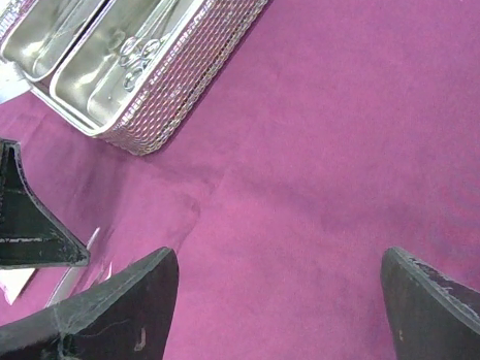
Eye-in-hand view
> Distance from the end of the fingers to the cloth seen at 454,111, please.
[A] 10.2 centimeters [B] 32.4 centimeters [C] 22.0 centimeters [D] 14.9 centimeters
C
